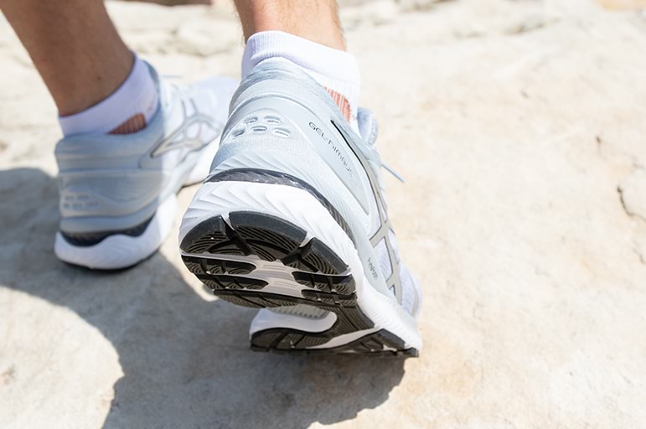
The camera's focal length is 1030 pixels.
Input: Determine whether the shoe outsole near (x=299, y=265) or the spot at (x=641, y=304) is closer to the camera.
Output: the shoe outsole near (x=299, y=265)
Input: Find the depth of the white running shoe near (x=300, y=224). I need it in inches.
Output: ~20.1 in
Input: Straight-line distance, the shoe upper near (x=318, y=162) to the white running shoe near (x=300, y=224), in inches?
Output: ~2.1 in
